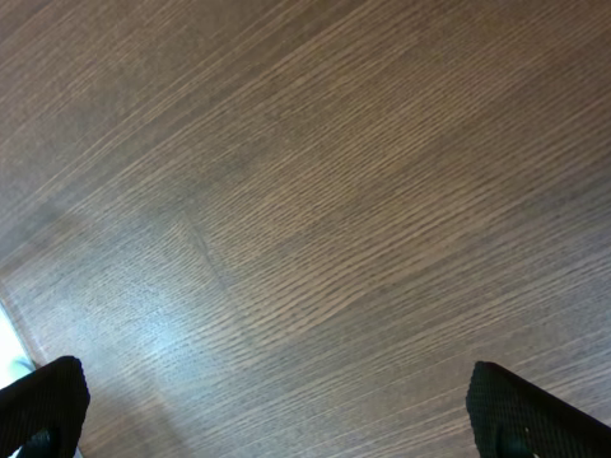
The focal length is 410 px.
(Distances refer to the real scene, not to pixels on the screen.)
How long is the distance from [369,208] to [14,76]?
10.20 inches

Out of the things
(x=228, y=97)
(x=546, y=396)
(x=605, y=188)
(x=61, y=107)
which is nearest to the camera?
(x=546, y=396)

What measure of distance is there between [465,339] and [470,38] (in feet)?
0.52

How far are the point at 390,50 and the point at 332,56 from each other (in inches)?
1.22

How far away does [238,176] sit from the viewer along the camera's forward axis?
0.25 m

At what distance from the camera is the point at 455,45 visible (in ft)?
0.72

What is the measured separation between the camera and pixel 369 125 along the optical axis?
0.23 meters

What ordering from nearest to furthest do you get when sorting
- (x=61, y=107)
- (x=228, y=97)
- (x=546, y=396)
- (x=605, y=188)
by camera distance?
(x=546, y=396)
(x=605, y=188)
(x=228, y=97)
(x=61, y=107)

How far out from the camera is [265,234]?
24.4 cm

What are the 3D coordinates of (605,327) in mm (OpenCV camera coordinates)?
(149, 49, 215)

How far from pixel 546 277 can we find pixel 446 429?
9.7 cm

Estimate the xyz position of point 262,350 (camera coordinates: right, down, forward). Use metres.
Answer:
(-0.026, 0.073, 0.248)

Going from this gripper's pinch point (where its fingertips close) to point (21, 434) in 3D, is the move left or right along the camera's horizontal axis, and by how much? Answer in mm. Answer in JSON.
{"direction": "left", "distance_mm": 43}

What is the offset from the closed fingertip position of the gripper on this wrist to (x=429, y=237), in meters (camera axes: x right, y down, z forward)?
(0.073, -0.030, 0.133)

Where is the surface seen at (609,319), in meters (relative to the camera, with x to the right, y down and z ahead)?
(0.150, 0.045, 0.215)

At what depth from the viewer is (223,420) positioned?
255 mm

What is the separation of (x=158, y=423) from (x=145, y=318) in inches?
2.73

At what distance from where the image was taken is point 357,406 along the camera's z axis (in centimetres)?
24.0

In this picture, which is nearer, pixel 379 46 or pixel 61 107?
pixel 379 46

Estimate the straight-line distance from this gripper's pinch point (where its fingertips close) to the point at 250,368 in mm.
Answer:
166

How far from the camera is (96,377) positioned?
0.27 metres

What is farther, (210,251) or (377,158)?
(210,251)

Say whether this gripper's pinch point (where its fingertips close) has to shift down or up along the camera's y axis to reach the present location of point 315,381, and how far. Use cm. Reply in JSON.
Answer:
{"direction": "down", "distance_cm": 5.5}

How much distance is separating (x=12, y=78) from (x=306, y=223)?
0.23 meters

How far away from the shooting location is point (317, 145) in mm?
236

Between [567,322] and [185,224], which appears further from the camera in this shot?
[185,224]

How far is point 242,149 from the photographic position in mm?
244
